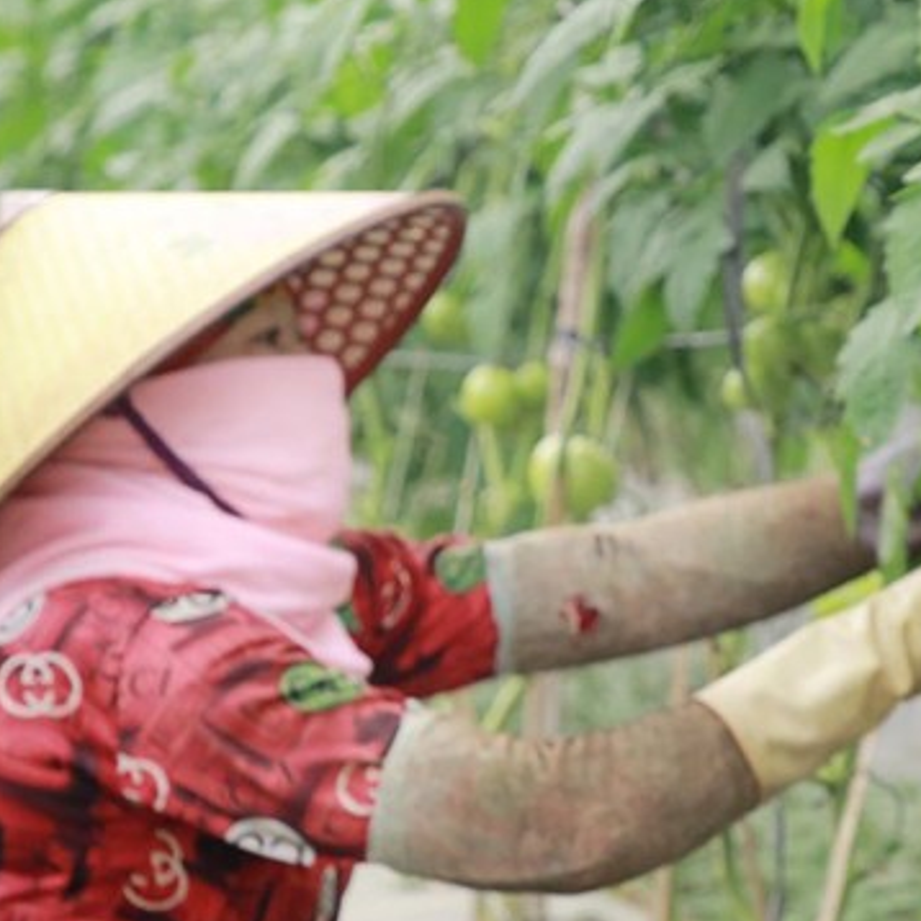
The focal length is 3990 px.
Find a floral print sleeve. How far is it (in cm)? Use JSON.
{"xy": [250, 734], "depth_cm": 228.1}
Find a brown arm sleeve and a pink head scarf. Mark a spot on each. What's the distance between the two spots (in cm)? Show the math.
Brown arm sleeve: pixel (554, 798), depth: about 229.3 cm
Pink head scarf: pixel (173, 520), depth: about 238.7 cm
Difference across the image: about 28.9 cm
Depth difference = 238.7 - 229.3 = 9.4 cm
Straight-line distance = sqrt(difference across the image^2 + depth difference^2) = sqrt(28.9^2 + 9.4^2) = 30.4 cm
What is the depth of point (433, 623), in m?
2.62
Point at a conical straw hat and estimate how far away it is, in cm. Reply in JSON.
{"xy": [153, 307], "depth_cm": 238.6}
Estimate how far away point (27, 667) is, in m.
2.34
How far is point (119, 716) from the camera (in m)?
2.32
